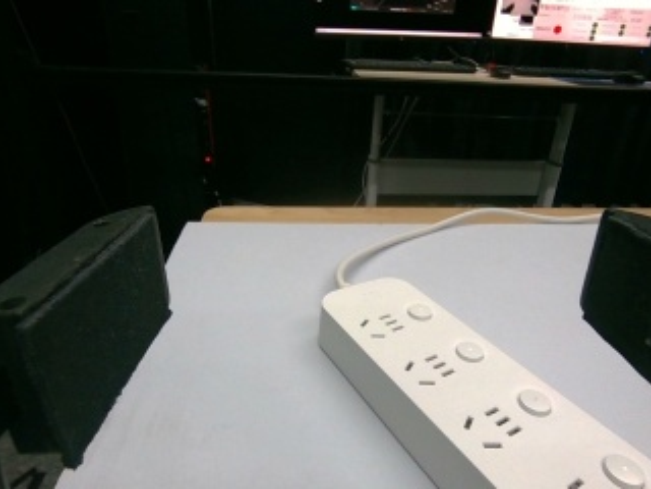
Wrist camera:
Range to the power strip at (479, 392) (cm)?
21.3 cm
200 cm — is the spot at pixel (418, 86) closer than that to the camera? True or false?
true
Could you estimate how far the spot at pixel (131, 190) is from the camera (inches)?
56.1 in
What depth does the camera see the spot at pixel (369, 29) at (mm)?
1610 mm
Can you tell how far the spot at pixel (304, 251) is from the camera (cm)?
42.3 cm
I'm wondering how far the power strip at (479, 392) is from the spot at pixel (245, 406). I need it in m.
0.124 m
